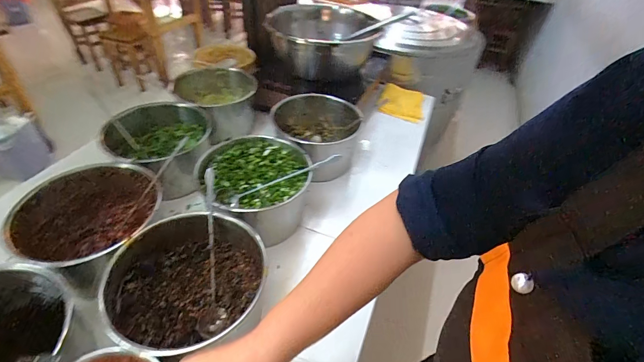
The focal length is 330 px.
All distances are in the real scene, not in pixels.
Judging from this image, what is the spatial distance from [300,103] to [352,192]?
0.915ft

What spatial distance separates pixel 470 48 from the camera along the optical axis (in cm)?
136.3

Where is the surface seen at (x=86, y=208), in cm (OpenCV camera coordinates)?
(-44.8, 5.2, 61.6)

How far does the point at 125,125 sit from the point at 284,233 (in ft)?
1.504

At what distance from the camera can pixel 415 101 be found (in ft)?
3.488

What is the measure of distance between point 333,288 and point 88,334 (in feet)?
1.367

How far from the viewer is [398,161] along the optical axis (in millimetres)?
878

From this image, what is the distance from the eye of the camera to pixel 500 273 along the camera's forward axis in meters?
0.240

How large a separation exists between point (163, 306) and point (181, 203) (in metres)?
0.271

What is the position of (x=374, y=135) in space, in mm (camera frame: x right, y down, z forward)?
(141, -122, 880)

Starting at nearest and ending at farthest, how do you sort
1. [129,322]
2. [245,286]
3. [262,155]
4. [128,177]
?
[129,322] → [245,286] → [128,177] → [262,155]

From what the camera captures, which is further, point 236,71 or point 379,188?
point 236,71

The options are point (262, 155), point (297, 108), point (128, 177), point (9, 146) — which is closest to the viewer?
point (128, 177)

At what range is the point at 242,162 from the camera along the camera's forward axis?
0.691 m

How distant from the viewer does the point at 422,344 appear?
1.097m

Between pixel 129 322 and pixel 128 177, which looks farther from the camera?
pixel 128 177

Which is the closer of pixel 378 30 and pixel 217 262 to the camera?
pixel 217 262

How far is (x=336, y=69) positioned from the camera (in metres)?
1.048

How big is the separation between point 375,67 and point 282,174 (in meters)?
0.637

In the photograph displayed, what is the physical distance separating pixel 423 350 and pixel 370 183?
26.62 inches

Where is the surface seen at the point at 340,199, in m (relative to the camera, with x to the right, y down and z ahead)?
(0.044, 0.045, 0.780)

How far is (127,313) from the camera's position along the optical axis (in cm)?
44.2

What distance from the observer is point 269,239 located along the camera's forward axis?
0.636 metres
